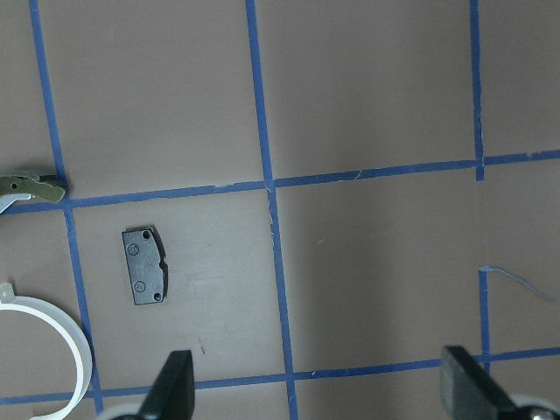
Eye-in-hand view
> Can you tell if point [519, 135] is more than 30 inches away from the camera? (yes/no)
No.
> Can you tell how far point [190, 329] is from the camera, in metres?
It's roughly 0.494 metres from the lens.
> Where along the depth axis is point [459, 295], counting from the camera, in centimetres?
48.5 centimetres.
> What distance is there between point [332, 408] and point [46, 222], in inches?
I get 16.3 inches.
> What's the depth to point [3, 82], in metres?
About 0.459 metres from the camera.
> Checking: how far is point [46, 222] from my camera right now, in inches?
18.9 inches, roughly.
